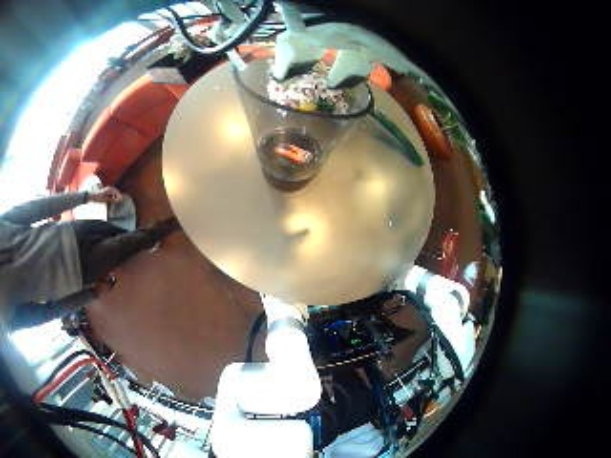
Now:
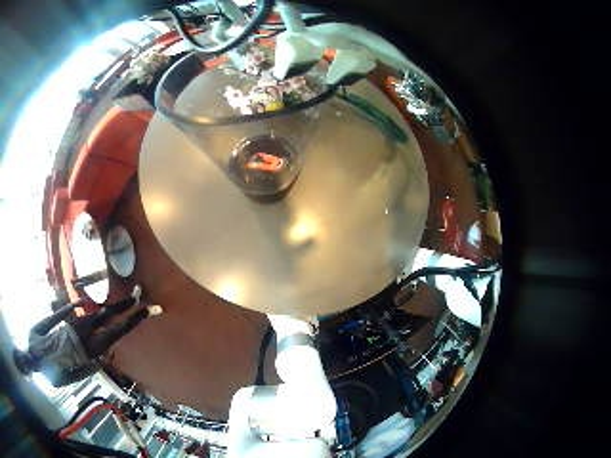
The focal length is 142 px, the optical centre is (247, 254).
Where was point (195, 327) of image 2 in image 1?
[184, 306]
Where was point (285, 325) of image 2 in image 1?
[279, 308]
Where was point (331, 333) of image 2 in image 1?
[316, 329]
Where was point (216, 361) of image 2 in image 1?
[198, 343]
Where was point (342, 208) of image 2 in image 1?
[350, 211]
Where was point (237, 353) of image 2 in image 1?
[220, 339]
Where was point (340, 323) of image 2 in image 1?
[326, 321]
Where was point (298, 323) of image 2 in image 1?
[292, 308]
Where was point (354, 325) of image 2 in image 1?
[340, 323]
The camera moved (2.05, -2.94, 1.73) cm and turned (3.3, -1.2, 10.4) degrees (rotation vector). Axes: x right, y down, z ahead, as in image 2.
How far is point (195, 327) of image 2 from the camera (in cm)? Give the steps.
Match in image 1: (184, 306)
Lens distortion: too large to triangulate
Estimated depth ≈ 134.8 cm
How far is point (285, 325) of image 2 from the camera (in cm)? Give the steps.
Match in image 1: (279, 308)
Lens distortion: too large to triangulate
Estimated depth ≈ 33.0 cm
